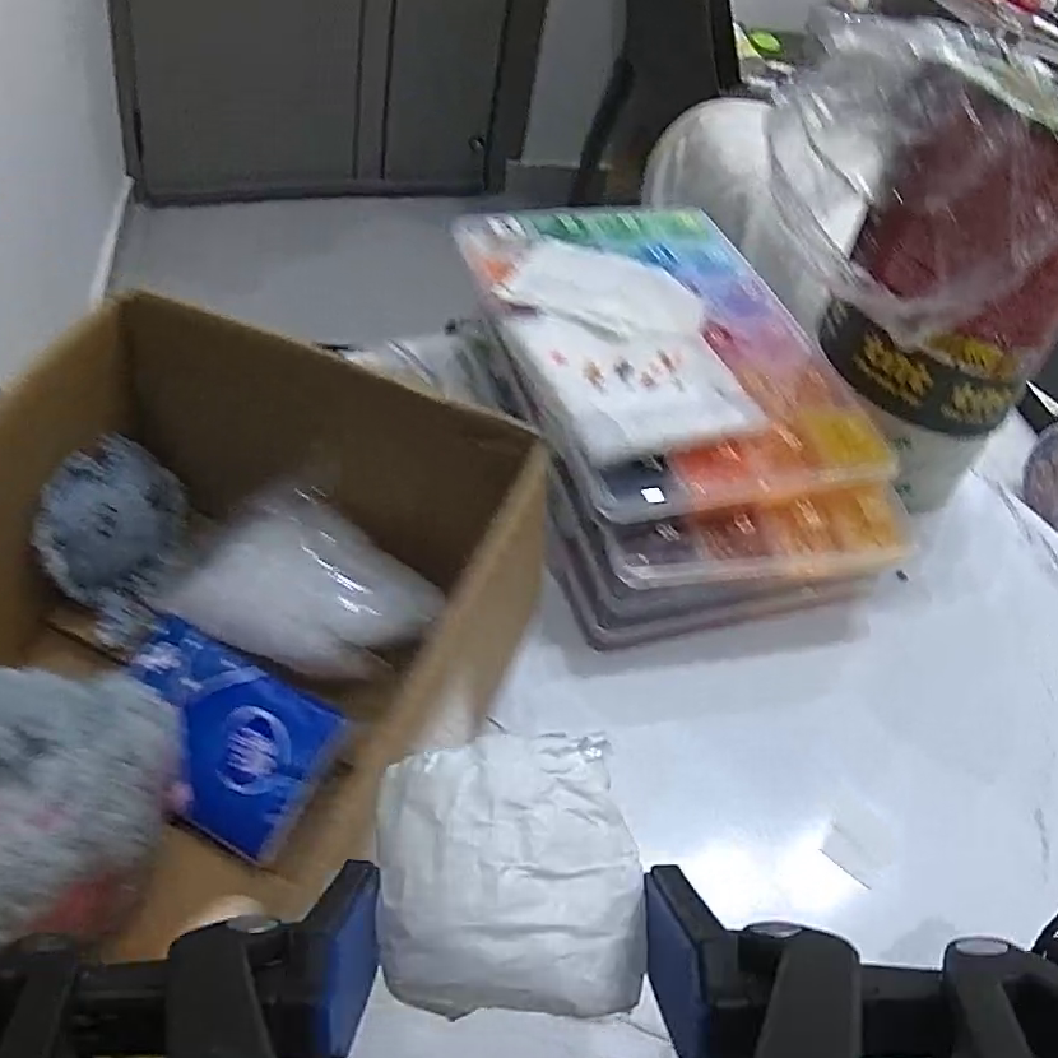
Prompt: Would the gripper, opening to 60 mm, be too small for the white soft packet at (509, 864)? Answer yes or no.
Response: no

Prompt: Across the image, toward the white soft packet, which way does the cardboard box at (232, 404) need to go? Left or right?
Response: right

Prompt: The white soft packet is the goal; which way does the cardboard box at (232, 404) move relative to the camera: farther or closer?
Response: closer

Prompt: To bring the cardboard box at (232, 404) over to the white soft packet, does the robot need to move it down or up in the image?
Response: down

